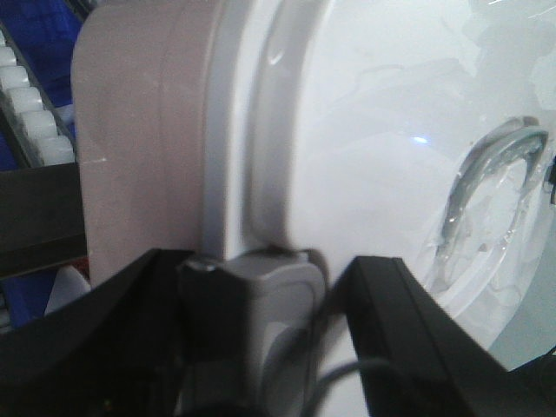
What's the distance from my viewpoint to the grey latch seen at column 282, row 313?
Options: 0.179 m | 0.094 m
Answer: 0.094 m
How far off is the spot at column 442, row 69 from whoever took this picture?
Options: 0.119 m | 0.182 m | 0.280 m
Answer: 0.119 m
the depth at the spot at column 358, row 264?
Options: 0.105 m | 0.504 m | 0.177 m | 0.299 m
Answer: 0.105 m
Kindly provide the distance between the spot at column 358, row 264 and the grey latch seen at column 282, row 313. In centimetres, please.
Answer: 2.4 cm.
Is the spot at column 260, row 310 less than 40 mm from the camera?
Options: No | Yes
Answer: No
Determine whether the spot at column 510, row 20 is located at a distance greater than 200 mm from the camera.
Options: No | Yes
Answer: No
